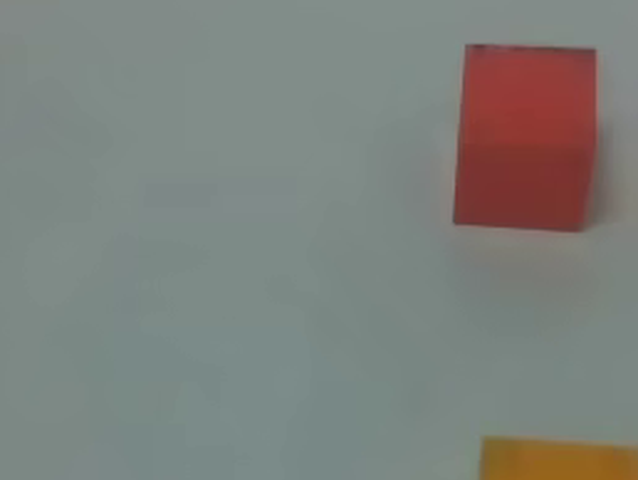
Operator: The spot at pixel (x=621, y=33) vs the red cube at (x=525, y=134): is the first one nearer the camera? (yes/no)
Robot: No.
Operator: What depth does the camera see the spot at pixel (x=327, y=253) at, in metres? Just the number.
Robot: 0.462
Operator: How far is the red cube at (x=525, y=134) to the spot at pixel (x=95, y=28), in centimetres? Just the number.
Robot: 16.9
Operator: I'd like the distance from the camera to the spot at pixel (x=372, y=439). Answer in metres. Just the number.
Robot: 0.415
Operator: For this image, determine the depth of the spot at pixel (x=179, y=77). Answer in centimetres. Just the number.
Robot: 51.4
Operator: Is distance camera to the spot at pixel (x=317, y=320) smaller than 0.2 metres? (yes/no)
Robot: No.
